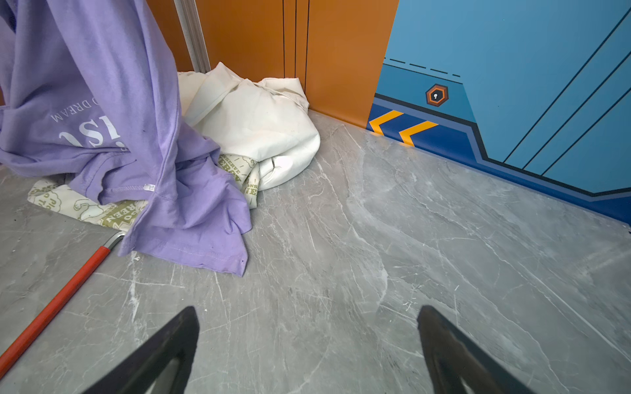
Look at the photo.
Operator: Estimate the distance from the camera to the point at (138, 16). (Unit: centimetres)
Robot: Roughly 22.3 cm.
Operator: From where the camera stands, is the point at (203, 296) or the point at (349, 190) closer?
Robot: The closer one is the point at (203, 296).
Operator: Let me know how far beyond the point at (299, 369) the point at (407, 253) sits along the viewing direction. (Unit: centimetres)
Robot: by 10.2 cm
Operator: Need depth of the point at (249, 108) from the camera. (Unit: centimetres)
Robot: Estimated at 45.0 cm.
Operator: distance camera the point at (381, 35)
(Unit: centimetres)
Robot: The camera is 48.1 cm from the point at (381, 35).
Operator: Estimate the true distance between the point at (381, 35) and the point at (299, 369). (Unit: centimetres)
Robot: That's roughly 58.1 cm.
